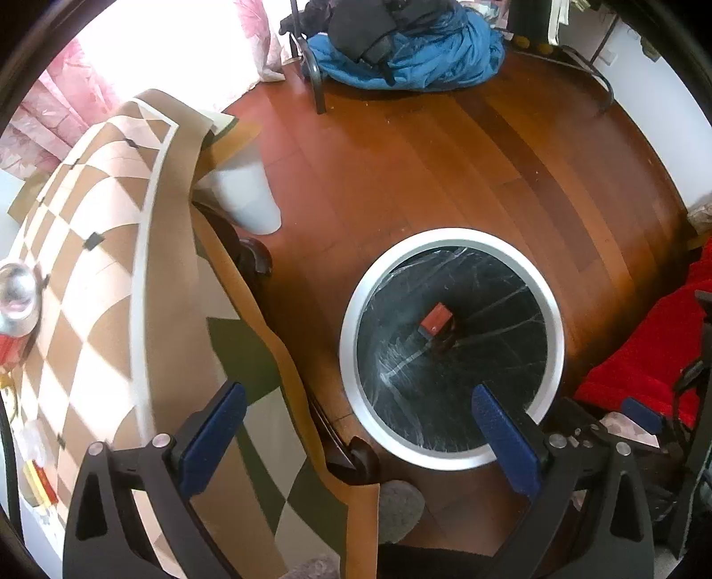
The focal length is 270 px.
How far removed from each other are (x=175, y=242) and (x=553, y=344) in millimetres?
375

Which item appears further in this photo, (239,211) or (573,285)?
(573,285)

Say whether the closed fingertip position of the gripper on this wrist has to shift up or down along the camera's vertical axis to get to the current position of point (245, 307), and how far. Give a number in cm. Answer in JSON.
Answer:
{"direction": "up", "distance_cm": 3.0}

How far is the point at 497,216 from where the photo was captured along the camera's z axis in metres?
0.562

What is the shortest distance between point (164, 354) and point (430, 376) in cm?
43.9

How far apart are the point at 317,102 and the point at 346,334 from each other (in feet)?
2.181

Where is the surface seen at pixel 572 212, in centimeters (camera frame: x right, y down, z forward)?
(59.1, -24.9, 56.0)

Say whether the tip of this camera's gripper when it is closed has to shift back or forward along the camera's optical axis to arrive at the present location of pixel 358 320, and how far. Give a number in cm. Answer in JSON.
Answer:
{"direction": "forward", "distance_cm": 12.9}

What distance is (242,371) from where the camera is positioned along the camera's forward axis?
7.50 inches

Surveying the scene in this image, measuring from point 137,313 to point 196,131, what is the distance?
25.8cm

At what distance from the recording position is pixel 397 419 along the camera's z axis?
305mm

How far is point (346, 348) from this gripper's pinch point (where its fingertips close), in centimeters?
12.4

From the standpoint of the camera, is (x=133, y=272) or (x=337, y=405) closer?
(x=133, y=272)

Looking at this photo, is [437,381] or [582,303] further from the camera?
[582,303]

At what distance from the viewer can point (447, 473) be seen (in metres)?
0.481

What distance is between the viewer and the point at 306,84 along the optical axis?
2.158ft

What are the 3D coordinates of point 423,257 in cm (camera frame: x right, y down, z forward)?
(7.1, -4.9, 29.3)

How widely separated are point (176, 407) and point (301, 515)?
130mm

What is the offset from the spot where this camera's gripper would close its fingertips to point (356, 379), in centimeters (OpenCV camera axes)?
(-0.2, 3.8, 12.2)

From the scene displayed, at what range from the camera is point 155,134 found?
180 millimetres

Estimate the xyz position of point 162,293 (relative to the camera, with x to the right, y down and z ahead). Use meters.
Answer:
(-0.113, -0.005, 0.129)

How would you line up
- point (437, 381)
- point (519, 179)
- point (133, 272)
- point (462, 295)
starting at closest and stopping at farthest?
point (133, 272) → point (462, 295) → point (437, 381) → point (519, 179)

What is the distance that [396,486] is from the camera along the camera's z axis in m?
0.446

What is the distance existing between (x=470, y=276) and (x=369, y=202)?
1.058 ft

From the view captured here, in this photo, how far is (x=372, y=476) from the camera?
0.452m

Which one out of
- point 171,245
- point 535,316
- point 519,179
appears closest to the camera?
point 171,245

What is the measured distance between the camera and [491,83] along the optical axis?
0.645m
